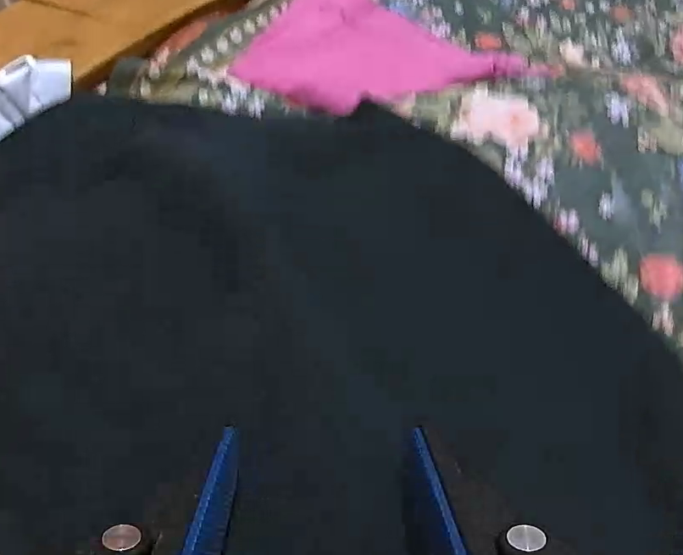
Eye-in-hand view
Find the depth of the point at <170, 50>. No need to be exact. 55 cm.
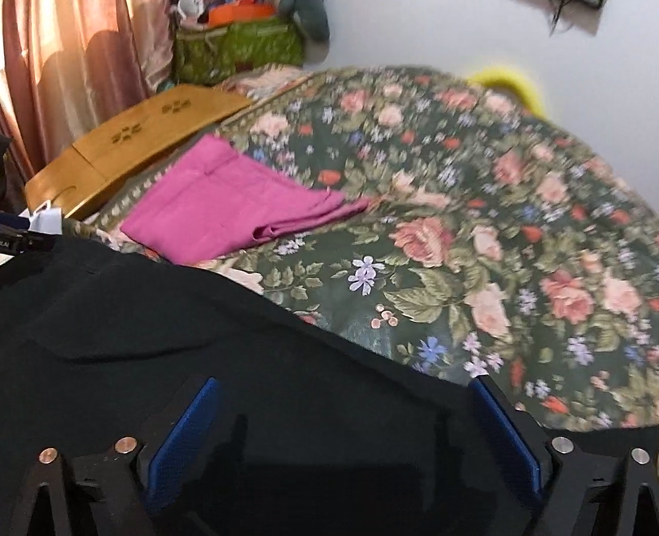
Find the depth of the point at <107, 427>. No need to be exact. 11 cm.
